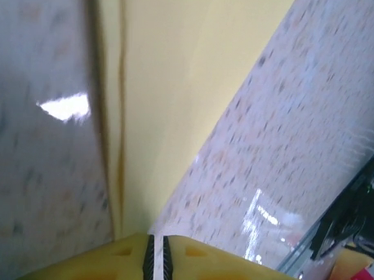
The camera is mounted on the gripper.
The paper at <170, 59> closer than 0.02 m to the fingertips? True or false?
false
